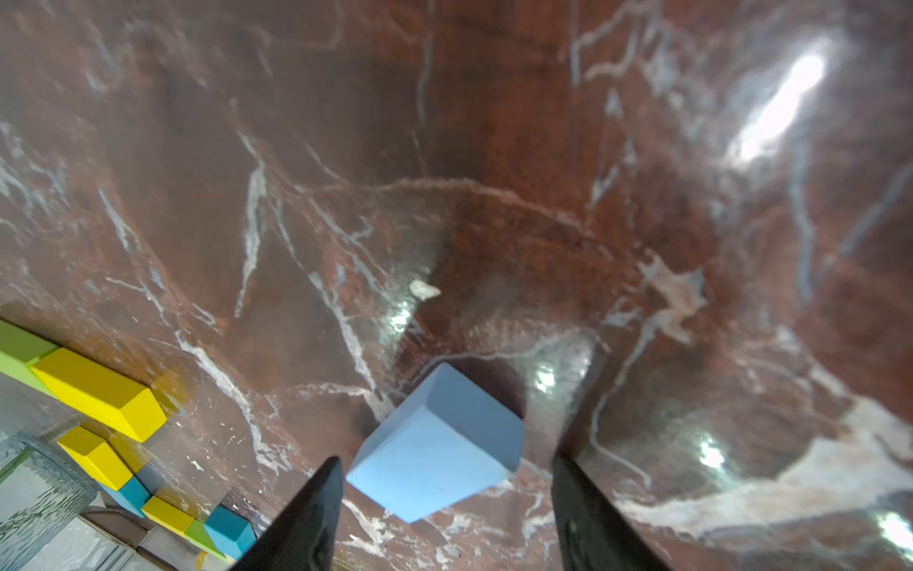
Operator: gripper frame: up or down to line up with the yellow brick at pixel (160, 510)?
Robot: Down.
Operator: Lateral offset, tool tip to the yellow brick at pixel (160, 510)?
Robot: 28.2 cm left.
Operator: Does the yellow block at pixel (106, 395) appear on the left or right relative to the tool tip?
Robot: Left.
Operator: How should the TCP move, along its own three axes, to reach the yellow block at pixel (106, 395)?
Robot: 17.3 cm left, then 3.0 cm down, then 5.8 cm forward.
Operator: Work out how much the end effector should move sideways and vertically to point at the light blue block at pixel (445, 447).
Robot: 0.1 cm left, then 1.7 cm up.
